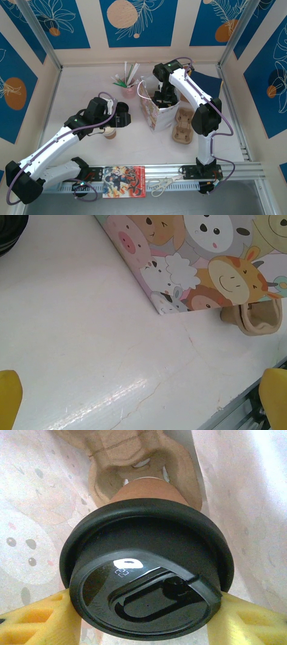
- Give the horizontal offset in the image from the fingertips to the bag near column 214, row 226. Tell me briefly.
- It comes to 6.1 cm right.
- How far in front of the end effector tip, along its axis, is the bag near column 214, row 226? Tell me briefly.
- About 12.7 cm along the axis.
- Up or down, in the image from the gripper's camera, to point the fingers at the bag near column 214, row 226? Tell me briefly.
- The gripper should go up.
